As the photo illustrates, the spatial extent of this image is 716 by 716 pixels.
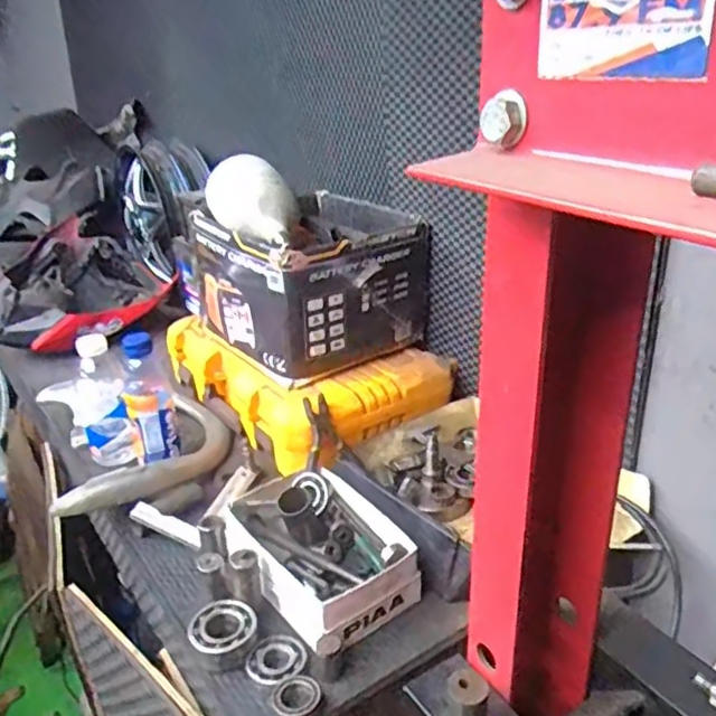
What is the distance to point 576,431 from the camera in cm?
47.6

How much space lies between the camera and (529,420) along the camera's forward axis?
403 mm

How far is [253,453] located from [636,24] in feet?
2.633

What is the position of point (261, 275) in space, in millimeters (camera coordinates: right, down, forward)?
(-130, -110, 915)

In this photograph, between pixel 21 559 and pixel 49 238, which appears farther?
pixel 21 559

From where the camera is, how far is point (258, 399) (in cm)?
97.3

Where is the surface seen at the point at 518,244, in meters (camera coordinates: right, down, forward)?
(0.087, -0.061, 0.369)

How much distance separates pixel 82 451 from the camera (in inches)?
41.35

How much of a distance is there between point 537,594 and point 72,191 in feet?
4.749

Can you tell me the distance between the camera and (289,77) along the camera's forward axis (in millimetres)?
1206

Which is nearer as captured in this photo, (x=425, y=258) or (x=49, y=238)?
(x=425, y=258)

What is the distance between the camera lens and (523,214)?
1.163ft

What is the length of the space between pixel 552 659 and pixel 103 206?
58.17 inches

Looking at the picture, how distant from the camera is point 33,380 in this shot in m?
1.491

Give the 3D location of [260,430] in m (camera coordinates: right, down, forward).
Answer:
(-0.140, 0.103, 0.973)

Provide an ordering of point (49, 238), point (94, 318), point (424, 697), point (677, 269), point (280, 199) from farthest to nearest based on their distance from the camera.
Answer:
point (49, 238) → point (94, 318) → point (280, 199) → point (677, 269) → point (424, 697)

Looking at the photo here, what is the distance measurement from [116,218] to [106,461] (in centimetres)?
79.8

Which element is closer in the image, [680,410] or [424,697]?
[424,697]

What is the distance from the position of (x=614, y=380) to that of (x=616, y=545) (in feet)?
1.425

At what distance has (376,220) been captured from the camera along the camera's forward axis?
108.4 cm

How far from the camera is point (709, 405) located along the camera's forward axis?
759mm

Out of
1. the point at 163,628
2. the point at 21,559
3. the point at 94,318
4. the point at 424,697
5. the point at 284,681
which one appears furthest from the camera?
the point at 21,559

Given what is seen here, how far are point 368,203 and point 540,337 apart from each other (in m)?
0.782
